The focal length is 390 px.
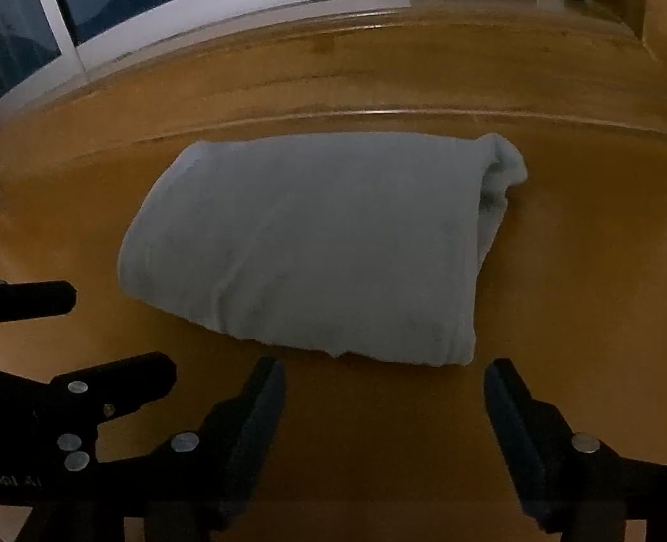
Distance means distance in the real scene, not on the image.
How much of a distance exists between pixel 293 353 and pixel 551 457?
0.13 m

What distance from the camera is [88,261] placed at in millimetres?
283

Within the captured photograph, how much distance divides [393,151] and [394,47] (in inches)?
5.35

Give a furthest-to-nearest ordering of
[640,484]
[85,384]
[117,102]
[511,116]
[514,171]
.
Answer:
[117,102]
[511,116]
[514,171]
[85,384]
[640,484]

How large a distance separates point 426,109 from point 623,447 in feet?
0.92

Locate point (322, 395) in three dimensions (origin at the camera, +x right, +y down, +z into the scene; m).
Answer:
(-0.006, 0.055, 0.168)

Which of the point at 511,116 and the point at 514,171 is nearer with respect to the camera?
the point at 514,171

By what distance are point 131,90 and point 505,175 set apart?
0.41 meters

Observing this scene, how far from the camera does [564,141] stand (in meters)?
0.24

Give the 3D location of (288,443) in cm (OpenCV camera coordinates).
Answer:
(-2.1, 7.4, 15.7)

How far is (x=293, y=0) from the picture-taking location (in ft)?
1.11

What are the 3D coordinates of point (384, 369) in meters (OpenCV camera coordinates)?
(0.022, 0.044, 0.169)

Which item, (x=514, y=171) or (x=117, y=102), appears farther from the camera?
(x=117, y=102)

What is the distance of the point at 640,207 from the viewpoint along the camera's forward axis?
0.19m

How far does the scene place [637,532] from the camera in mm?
89

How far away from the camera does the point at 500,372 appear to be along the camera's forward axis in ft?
0.33

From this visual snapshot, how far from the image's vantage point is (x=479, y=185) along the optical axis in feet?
0.55

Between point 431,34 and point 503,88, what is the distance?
0.07 m

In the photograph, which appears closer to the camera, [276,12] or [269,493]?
[269,493]

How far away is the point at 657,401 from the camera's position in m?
0.12

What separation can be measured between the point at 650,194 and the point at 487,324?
157 millimetres

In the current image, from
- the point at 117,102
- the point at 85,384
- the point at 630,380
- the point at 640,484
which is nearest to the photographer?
the point at 640,484

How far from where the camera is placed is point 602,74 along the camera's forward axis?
0.21 meters
